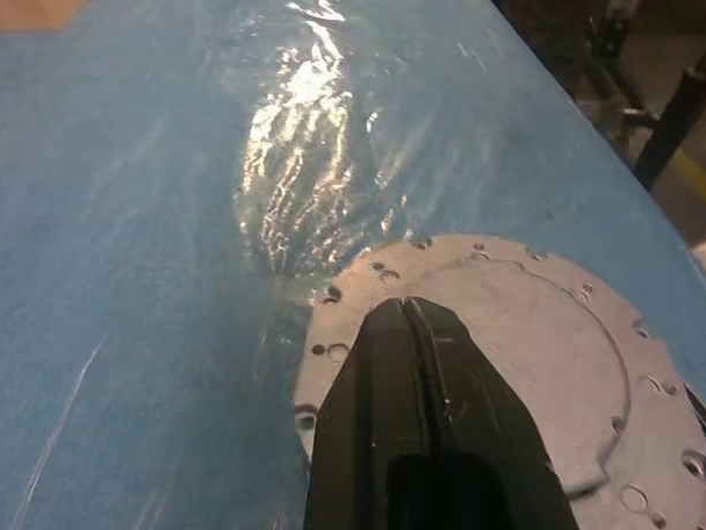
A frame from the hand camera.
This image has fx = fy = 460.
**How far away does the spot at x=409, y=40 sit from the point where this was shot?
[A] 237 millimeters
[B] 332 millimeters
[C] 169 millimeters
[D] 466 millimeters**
[B] 332 millimeters

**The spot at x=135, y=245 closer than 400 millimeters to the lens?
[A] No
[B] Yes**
[B] Yes

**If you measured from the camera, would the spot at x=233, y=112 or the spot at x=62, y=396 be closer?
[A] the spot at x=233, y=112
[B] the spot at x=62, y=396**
[B] the spot at x=62, y=396

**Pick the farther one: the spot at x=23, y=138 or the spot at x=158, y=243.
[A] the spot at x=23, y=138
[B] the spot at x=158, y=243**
[A] the spot at x=23, y=138

